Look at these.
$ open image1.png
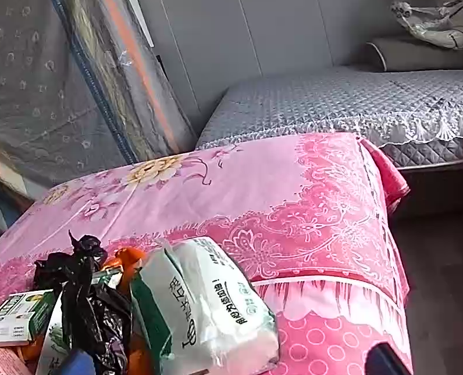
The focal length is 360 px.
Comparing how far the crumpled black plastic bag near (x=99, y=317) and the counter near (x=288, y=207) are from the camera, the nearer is the crumpled black plastic bag.
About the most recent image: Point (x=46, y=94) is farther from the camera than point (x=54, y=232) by 36.6 in.
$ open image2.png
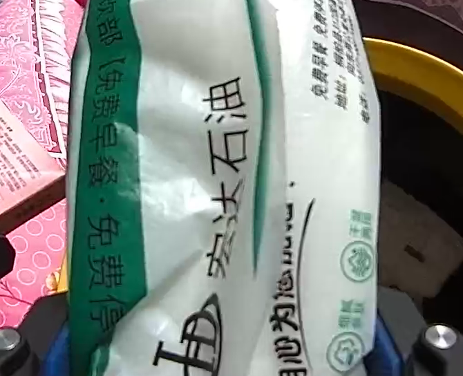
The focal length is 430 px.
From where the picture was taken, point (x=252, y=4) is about 3.7 in away.
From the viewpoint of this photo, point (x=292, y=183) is 3.5 in away.
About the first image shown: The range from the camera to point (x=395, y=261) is 16.0 in.
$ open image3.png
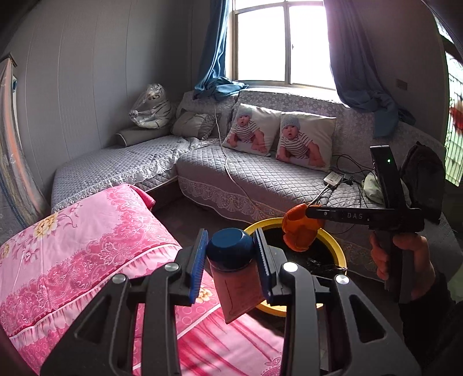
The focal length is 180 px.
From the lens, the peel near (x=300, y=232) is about 10.2 in away.
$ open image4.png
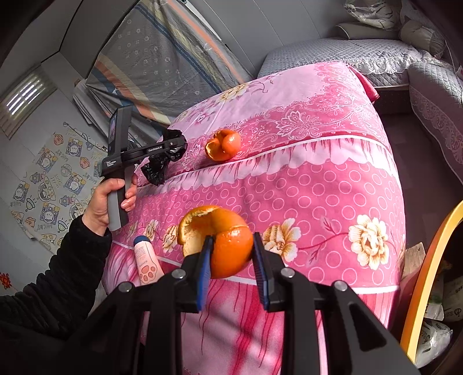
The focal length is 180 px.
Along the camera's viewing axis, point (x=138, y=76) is 50.3 in out.
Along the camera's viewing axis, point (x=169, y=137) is 13.6 in out.
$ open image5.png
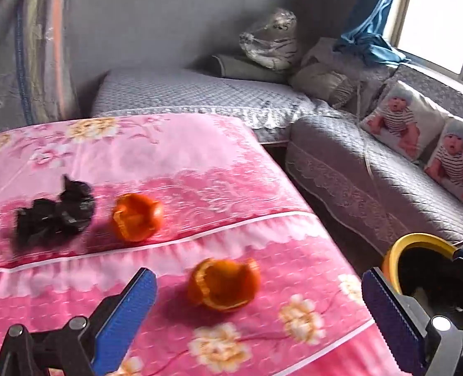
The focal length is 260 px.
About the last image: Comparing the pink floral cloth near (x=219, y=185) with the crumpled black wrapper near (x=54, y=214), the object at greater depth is the pink floral cloth.
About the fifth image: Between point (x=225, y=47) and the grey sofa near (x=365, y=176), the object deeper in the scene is point (x=225, y=47).
